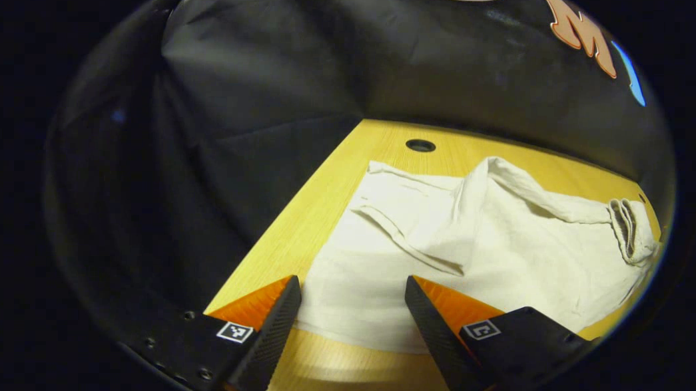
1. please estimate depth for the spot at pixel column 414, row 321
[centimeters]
11.5 centimeters
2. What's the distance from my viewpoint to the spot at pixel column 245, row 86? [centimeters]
36.6 centimeters
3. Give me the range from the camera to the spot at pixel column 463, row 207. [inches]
7.4 inches
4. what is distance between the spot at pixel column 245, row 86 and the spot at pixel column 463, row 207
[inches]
18.6 inches
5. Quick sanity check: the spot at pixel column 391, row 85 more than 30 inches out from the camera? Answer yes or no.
no
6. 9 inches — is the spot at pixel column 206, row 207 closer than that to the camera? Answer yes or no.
no
